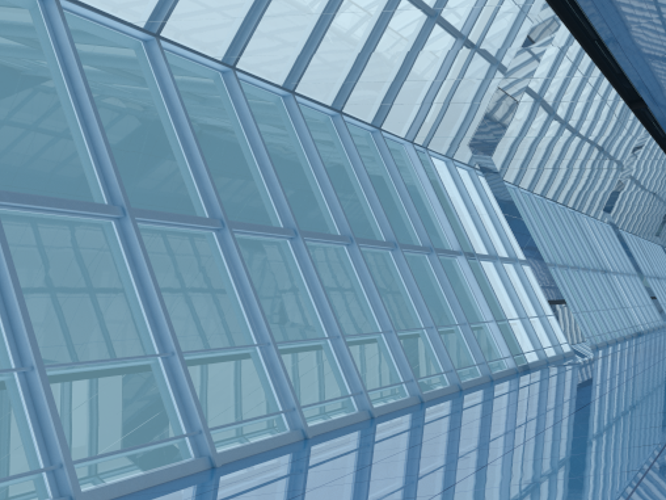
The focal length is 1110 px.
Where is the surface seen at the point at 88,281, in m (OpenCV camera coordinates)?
(-8.20, 0.90, 39.20)

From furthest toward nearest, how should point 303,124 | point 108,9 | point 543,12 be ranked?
point 303,124, point 108,9, point 543,12

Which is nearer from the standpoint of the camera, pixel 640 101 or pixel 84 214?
pixel 84 214

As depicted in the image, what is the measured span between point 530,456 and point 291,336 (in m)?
26.5

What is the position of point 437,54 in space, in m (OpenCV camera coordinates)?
(1.24, -2.28, 13.08)

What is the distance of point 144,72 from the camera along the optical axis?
40645mm

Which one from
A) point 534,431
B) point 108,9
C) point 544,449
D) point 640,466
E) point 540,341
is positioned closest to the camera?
point 640,466

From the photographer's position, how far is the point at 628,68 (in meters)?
13.9

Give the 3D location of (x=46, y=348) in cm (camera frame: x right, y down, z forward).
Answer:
(-969, 309, 4023)

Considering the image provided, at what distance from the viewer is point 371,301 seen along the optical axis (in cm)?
1588

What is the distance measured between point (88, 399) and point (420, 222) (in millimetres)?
21672

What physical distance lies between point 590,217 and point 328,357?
41.5 feet

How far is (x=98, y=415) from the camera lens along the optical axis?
1510 inches

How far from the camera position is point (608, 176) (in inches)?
1081

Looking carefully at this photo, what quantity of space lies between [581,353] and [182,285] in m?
17.0

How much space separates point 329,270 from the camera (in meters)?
33.5

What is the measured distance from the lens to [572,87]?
1497cm

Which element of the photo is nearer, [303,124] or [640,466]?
[640,466]

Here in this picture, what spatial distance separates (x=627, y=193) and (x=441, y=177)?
38.6ft

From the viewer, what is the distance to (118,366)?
37861mm

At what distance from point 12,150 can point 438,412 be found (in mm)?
33492

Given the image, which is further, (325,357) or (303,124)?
(325,357)

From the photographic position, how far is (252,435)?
33786mm
